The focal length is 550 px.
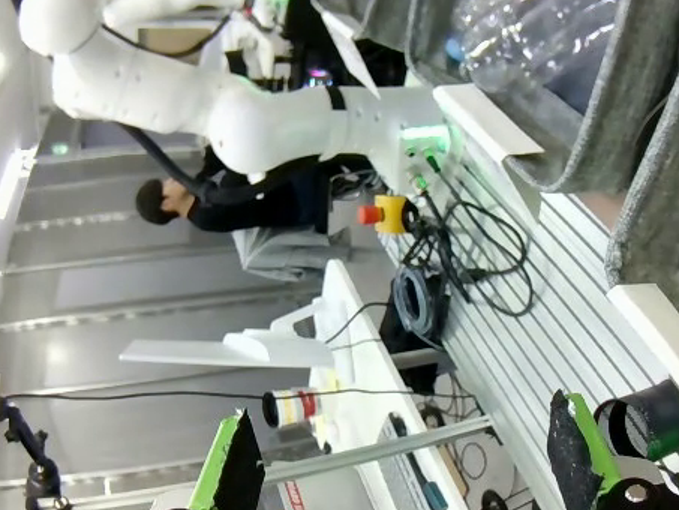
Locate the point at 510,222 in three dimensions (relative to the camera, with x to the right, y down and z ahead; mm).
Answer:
(219, -44, 680)

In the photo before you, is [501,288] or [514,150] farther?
[501,288]

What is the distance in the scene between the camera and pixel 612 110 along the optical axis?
0.344 m

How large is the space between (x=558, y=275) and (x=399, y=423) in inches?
16.51

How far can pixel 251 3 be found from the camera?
5.389 feet

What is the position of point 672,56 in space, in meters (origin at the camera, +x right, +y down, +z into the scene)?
(0.239, -0.150, 0.330)

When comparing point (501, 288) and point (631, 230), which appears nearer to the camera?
point (631, 230)

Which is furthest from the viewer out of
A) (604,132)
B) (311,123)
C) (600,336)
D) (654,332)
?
(311,123)

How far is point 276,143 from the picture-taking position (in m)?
0.798

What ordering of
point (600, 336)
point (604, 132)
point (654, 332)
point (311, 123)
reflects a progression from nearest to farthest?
point (654, 332)
point (604, 132)
point (600, 336)
point (311, 123)

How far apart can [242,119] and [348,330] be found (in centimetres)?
47.2

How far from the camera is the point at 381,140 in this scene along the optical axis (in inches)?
33.57

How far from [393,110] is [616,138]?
0.488 m

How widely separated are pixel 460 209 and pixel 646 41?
50.4 cm

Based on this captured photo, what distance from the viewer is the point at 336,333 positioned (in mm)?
1089

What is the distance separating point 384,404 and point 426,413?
0.259 feet

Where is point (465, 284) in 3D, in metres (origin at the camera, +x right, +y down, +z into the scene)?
(0.192, 0.043, 0.819)

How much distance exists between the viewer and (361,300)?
1031 millimetres

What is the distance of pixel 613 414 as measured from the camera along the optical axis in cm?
44.3

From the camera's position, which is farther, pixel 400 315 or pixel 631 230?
pixel 400 315

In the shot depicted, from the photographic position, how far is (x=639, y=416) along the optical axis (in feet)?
1.369

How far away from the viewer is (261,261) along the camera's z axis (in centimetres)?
261.5

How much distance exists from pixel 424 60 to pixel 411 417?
545 millimetres
